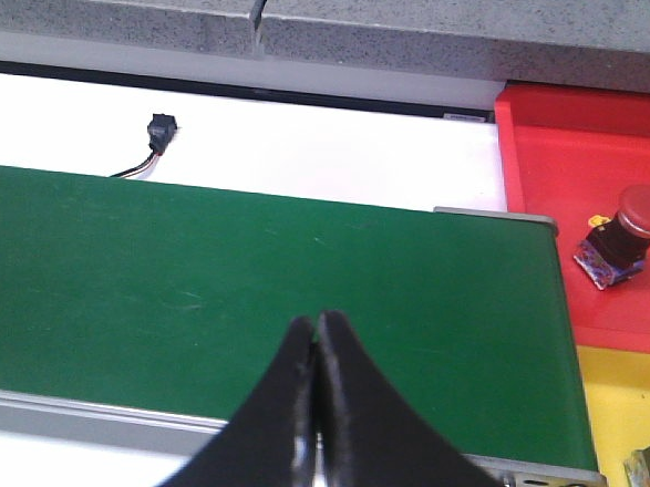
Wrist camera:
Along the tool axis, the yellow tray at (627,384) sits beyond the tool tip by 19.2 cm.
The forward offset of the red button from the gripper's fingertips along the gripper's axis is 23.6 cm.
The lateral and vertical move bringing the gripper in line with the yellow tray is 19.6 cm to the right and 15.6 cm down.
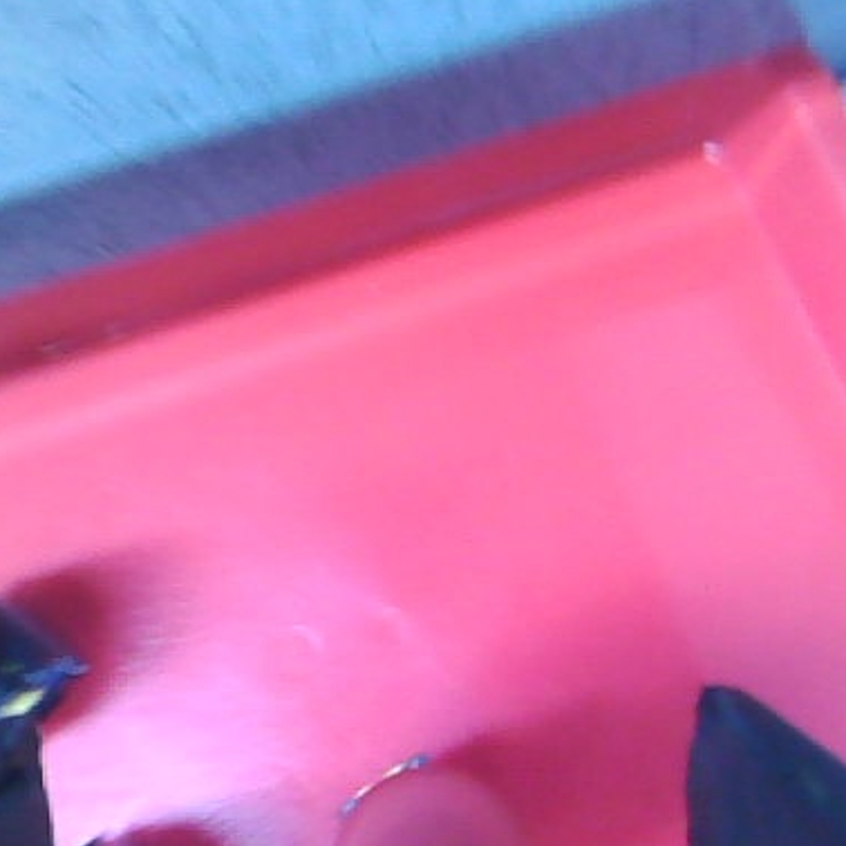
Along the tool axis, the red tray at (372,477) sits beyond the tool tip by 19.8 cm.
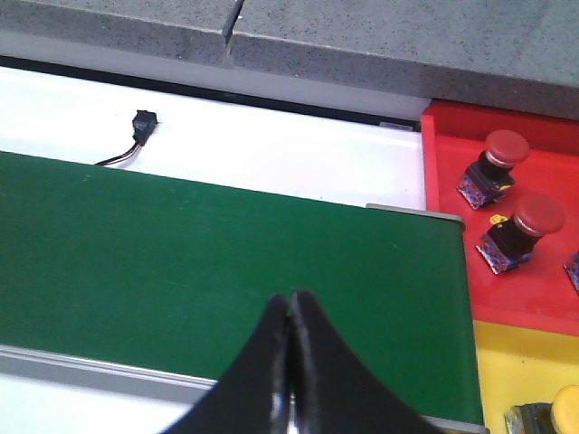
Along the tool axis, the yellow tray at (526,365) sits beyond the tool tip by 19.1 cm.
